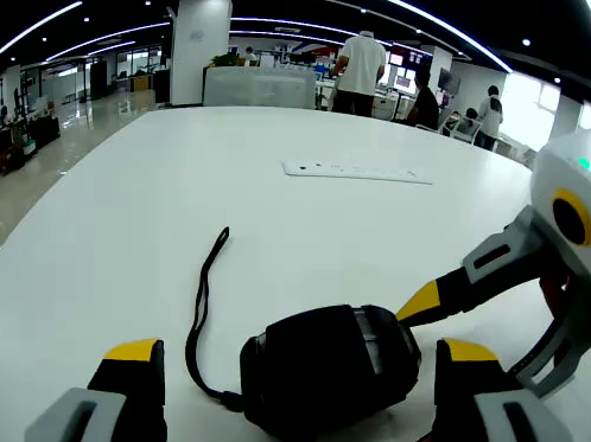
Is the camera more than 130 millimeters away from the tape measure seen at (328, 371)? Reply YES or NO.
NO
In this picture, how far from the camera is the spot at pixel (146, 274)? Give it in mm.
192 millimeters
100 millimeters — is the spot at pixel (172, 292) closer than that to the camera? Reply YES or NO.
NO
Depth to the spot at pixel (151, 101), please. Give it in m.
4.450 meters
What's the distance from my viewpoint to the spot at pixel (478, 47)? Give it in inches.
136.6 inches
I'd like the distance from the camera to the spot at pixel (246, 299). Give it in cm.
18.9 centimeters
